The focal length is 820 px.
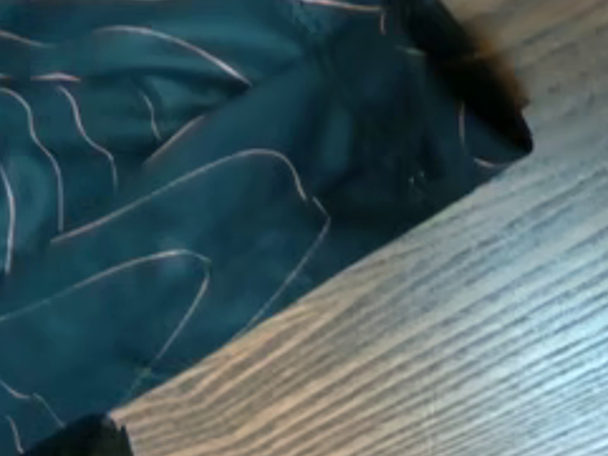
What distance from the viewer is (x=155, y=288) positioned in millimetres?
204

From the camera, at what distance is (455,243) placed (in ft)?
0.616

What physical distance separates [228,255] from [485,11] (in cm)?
8.0

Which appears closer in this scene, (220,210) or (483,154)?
(483,154)

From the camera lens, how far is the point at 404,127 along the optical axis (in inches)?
6.25

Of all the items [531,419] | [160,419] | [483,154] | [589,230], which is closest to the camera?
[483,154]

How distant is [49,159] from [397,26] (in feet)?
0.297

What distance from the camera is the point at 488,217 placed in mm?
183

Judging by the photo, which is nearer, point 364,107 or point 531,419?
point 364,107

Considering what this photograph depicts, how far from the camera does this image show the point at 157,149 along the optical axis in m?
0.188

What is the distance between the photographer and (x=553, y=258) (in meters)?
0.183

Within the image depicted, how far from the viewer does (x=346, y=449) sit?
0.742 ft

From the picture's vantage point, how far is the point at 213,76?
0.178 m

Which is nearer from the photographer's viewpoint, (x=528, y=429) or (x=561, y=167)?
(x=561, y=167)

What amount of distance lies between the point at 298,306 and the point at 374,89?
0.069m

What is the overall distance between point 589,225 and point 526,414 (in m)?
0.056

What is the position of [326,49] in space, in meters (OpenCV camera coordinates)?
(0.005, -0.036, 0.165)

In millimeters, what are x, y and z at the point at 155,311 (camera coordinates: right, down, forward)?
(-35, 20, 208)

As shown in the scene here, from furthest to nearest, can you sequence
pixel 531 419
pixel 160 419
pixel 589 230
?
1. pixel 160 419
2. pixel 531 419
3. pixel 589 230

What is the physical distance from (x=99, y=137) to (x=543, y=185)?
0.331ft

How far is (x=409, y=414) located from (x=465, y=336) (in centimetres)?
2.9

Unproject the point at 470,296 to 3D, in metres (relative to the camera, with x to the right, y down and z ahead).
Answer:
(0.040, 0.016, 0.193)

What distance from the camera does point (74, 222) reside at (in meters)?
0.205
